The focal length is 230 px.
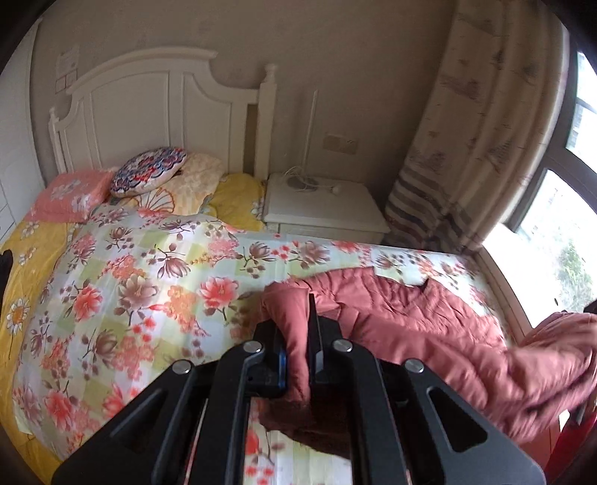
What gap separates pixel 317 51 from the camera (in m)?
0.748

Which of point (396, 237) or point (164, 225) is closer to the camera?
point (164, 225)

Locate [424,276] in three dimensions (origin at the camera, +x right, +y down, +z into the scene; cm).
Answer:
(32.9, 7.9, 53.1)

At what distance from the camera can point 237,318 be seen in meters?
0.389

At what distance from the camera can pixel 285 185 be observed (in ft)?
3.504

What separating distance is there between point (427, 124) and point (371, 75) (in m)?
0.357

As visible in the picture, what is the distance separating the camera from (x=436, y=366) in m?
0.272

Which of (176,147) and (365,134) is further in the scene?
(365,134)

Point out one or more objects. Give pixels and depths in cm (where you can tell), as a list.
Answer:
- white nightstand (321,205): 98.4 cm
- window (560,224)
- flowered bedspread (123,299): 31.4 cm
- patterned curtain (485,131)
- pink quilted jacket (429,328)
- white headboard (149,112): 82.2 cm

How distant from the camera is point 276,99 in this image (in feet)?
2.951

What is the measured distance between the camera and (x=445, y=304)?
0.435 metres

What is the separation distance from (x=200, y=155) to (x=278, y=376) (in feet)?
3.685

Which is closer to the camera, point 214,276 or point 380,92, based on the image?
point 214,276

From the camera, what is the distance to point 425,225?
0.886m

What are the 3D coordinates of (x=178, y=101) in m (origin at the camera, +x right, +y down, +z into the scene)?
(-0.560, -0.681, 0.821)

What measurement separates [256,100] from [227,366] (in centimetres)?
107.1

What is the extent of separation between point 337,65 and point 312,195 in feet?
2.115

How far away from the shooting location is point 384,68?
78.5 centimetres
